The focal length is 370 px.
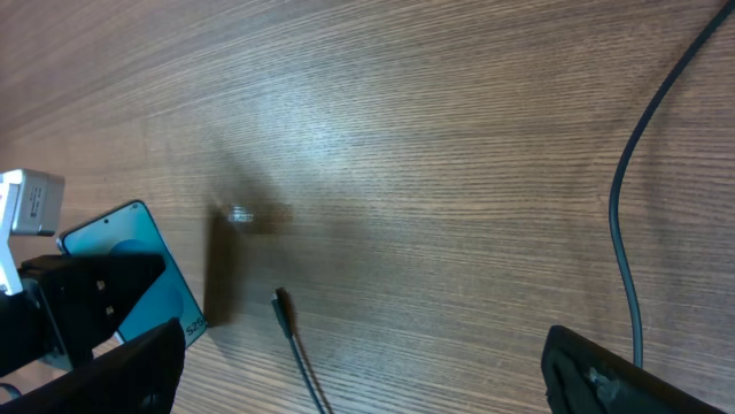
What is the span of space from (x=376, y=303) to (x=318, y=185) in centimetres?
9.9

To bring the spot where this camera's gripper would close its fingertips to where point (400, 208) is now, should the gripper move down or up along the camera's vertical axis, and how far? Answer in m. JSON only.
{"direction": "up", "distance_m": 0.033}

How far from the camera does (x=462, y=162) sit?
0.780 ft

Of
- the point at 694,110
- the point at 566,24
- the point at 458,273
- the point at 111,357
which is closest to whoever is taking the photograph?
the point at 111,357

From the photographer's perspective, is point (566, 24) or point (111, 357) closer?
point (111, 357)

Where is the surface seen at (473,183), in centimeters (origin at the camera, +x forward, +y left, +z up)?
(23.5, -6.9, 1.4)

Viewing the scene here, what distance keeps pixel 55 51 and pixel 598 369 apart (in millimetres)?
608

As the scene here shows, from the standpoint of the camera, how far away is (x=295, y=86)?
0.956ft

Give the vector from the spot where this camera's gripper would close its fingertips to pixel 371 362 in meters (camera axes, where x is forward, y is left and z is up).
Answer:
(0.190, -0.006, -0.085)

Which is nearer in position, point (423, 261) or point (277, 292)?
point (423, 261)

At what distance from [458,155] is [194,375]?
0.350 metres

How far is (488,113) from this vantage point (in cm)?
22.7

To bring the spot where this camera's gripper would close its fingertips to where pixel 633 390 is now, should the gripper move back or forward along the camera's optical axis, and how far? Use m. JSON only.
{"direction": "back", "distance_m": 0.031}

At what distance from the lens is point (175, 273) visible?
1.080ft

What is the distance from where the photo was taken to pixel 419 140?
249 mm

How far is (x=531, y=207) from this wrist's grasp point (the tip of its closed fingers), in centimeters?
16.5

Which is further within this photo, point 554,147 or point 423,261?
point 423,261

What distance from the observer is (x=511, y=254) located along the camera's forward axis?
0.751 feet

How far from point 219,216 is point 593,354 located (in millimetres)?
325

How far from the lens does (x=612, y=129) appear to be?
0.652 feet

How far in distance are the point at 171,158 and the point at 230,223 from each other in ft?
0.322

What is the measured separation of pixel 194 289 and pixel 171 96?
0.191 meters

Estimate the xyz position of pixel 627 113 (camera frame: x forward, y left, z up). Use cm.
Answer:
(19.5, -13.9, 4.9)

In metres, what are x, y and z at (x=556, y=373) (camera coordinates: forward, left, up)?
(0.089, -0.046, -0.040)

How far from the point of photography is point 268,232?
0.319 meters

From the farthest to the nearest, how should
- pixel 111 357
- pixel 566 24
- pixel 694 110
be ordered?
pixel 566 24 → pixel 694 110 → pixel 111 357

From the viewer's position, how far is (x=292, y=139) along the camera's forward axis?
0.976 ft
